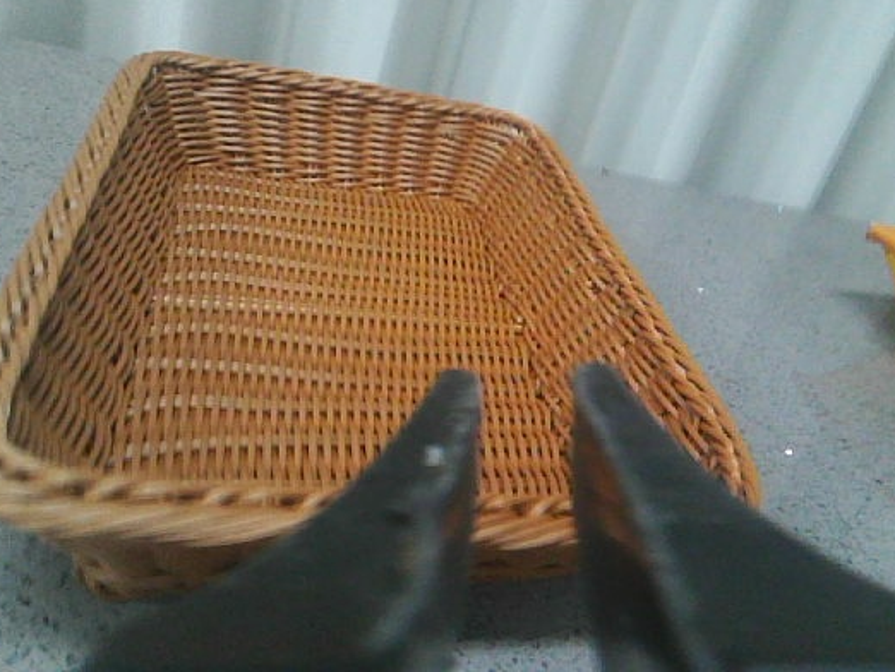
<question>After going 0.2 m forward, am I still short of the brown basket seen at 266,252?</question>
<answer>yep</answer>
<question>Which side of the fingers is the brown basket seen at 266,252 on, and how far over?</question>
<answer>0.12 m left</answer>
